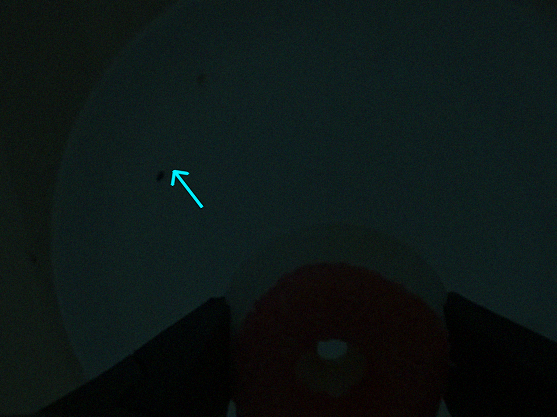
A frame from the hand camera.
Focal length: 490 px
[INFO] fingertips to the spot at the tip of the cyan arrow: 9 cm
